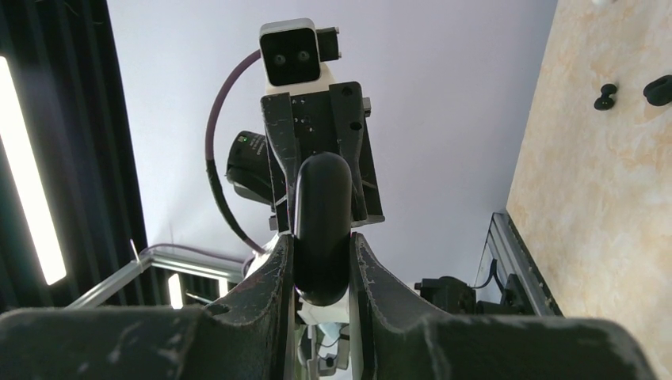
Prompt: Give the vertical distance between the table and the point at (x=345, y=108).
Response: 24.5 cm.

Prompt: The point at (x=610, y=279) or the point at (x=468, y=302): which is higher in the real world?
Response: The point at (x=468, y=302).

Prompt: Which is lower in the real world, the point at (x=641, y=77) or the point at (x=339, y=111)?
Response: The point at (x=641, y=77).

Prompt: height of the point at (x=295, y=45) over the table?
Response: 29.0 cm.

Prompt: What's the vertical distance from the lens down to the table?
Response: 19.9 cm.

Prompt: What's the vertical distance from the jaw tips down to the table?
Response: 22.9 cm.

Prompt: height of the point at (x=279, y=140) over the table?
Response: 28.1 cm.

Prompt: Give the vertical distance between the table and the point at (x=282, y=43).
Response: 29.9 cm.

